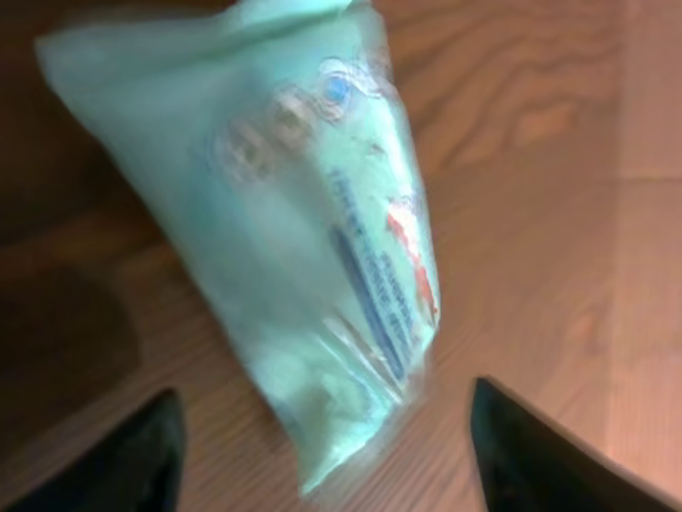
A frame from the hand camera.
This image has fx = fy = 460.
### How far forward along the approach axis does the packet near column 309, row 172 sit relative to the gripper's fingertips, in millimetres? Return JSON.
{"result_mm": 24}

